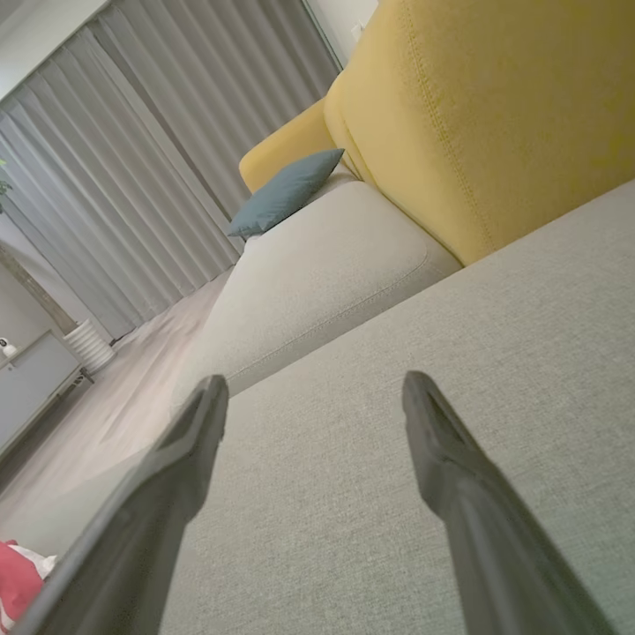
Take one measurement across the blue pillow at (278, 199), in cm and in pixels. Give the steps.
Real size ≈ 52.6 cm
Edge pixels: (237, 235), (336, 149)
Size in pixels = √((336 - 237)² + (235 - 149)²) = 131 px
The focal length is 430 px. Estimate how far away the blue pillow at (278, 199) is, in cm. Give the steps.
Depth = focal length × real size / size in pixels = 430 × 52.6 / 131 = 172.7 cm
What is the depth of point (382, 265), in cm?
67.4
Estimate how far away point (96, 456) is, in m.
1.84
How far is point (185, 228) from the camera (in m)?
3.78
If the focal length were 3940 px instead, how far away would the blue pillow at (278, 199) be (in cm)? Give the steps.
Depth = focal length × real size / size in pixels = 3940 × 52.6 / 131 = 1582.0 cm
